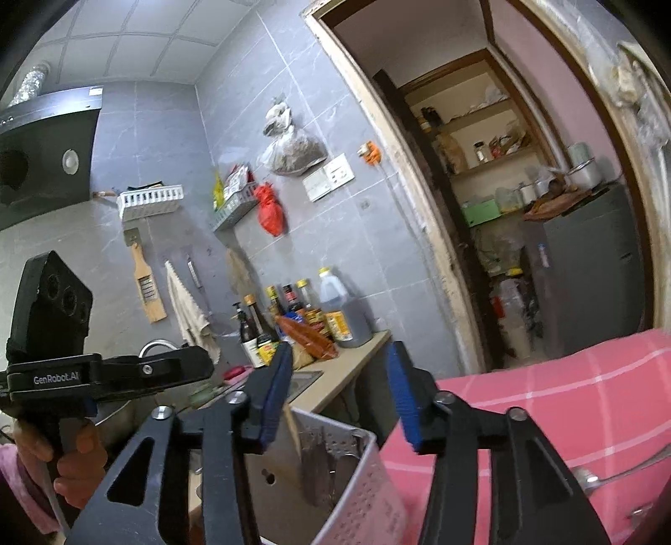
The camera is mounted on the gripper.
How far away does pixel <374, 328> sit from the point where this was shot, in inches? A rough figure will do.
I'd say 32 in.
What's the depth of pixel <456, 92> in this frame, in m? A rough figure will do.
Roughly 1.43 m from the viewpoint.
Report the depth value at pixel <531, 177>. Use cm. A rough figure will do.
About 135 cm.
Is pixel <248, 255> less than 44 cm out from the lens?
no
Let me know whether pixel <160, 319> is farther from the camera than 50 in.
no
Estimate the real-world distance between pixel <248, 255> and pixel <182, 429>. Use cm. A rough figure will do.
I'd say 106 cm.
